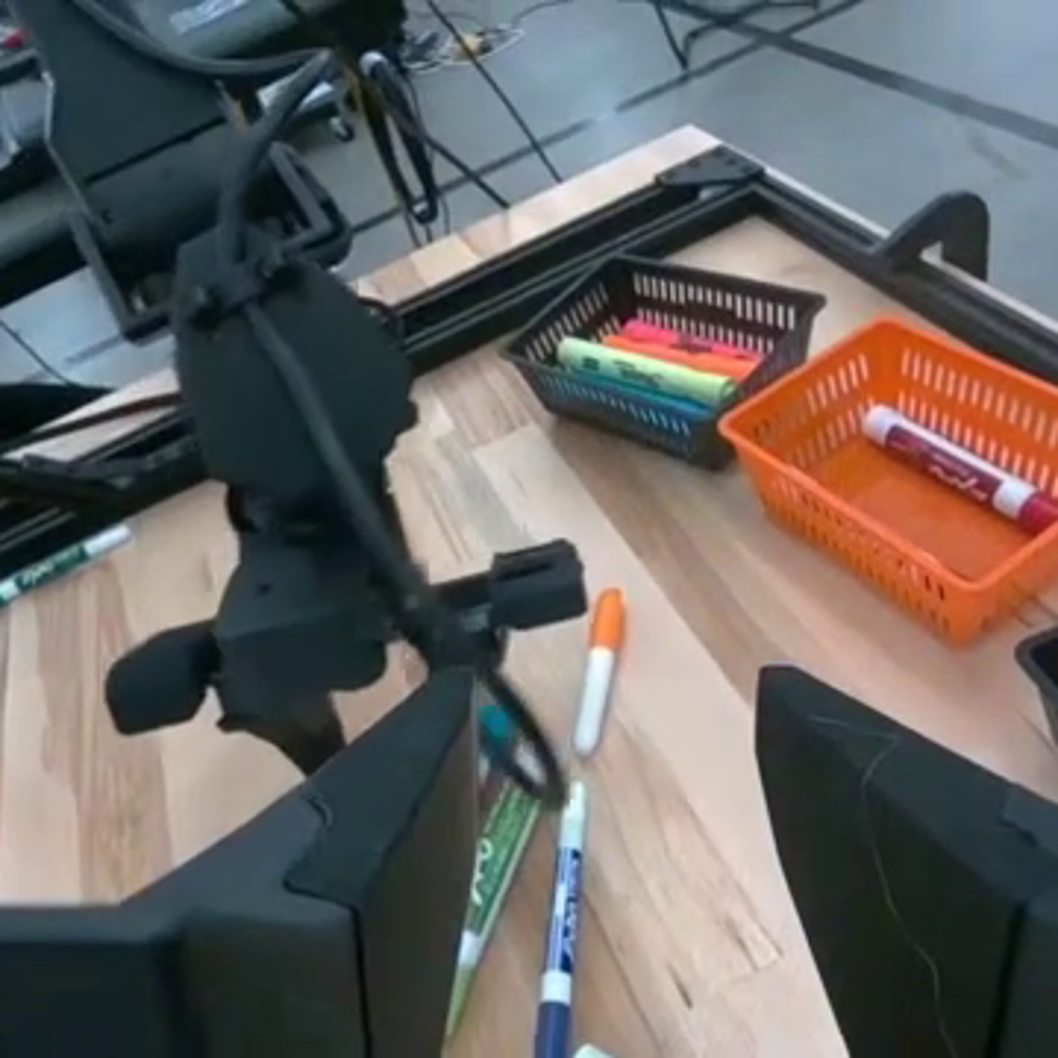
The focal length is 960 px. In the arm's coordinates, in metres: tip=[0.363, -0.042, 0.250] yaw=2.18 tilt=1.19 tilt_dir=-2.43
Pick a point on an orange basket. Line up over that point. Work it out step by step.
Orange basket: pixel (956, 586)
Going straight down, the gripper lands: below the image
Offset right in the image ≈ 0.105 m
Offset up in the image ≈ 0.182 m
Image right, in the arm's axes = (cos(yaw), sin(yaw)) = (cos(2.18), sin(2.18)) = (-0.572, 0.820)
Image up, in the arm's axes = (-sin(yaw), cos(yaw)) = (-0.820, -0.572)
Move = offset right × image right + offset up × image up = 0.105 × (-0.572, 0.820) + 0.182 × (-0.820, -0.572) = (-0.209, -0.018) m
Target = tip + move = (0.363, -0.042) + (-0.209, -0.018) = (0.154, -0.060) m
Distance to move = √((-0.209)² + (-0.018)²) = 0.210 m
Lined up already (within 0.02 m)? 0.210 ≥ 0.02, so no
